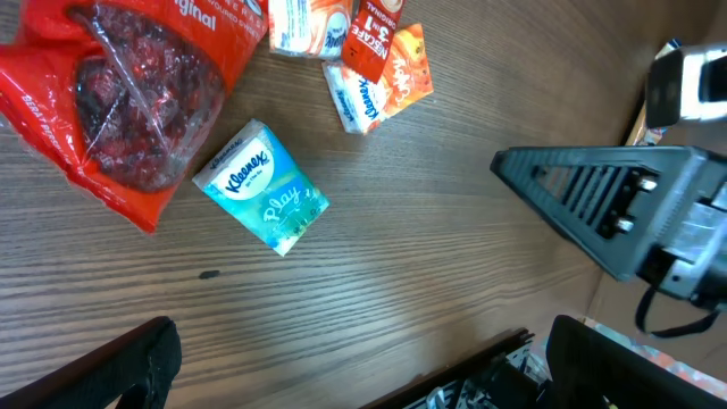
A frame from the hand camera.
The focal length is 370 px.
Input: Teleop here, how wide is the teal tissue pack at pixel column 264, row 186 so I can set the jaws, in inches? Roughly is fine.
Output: 2in
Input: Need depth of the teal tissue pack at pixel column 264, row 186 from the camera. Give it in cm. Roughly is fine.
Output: 22cm
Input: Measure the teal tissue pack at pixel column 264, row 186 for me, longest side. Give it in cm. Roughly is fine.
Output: 7cm
